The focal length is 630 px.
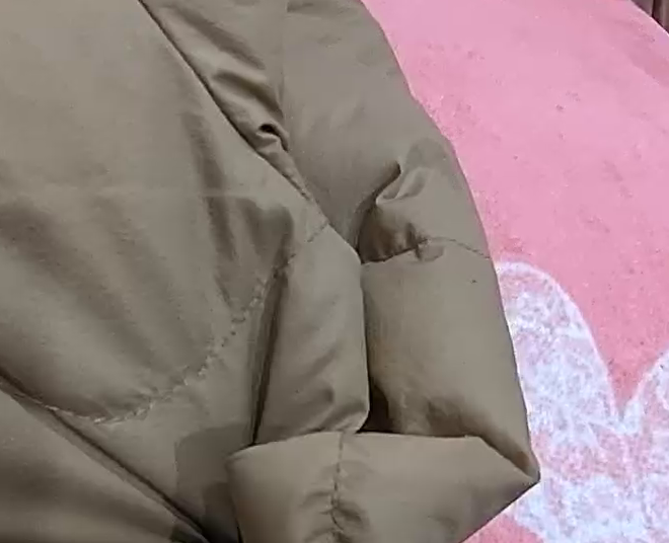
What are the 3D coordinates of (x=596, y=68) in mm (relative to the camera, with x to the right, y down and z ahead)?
(220, -179, 479)

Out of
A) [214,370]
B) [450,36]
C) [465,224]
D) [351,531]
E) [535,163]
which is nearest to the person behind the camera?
[351,531]

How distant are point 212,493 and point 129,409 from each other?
20 mm

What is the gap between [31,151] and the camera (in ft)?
0.304

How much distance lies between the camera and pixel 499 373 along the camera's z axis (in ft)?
0.364

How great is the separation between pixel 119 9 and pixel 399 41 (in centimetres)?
31.3

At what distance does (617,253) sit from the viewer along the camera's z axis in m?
0.294

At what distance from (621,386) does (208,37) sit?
205 mm

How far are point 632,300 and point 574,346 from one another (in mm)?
57

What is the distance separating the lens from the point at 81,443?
0.090 m

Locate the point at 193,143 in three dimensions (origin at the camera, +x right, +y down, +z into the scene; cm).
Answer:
(-2.5, -2.4, 11.1)

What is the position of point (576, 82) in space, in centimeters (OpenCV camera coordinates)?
(18.4, -15.0, 44.0)

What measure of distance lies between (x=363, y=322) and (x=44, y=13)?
0.085m

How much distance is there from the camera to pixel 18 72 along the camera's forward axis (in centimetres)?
9.5

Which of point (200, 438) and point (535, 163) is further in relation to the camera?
point (535, 163)

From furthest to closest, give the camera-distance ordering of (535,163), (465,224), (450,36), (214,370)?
(450,36) > (535,163) > (465,224) > (214,370)

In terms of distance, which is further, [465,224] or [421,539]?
[465,224]

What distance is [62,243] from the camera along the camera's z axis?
3.63 inches

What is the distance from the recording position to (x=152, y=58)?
0.370 feet

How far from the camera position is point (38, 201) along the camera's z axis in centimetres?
9.1

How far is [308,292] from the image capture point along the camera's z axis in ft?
0.361

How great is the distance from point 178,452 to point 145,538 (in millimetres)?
15

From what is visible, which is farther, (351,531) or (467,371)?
(467,371)
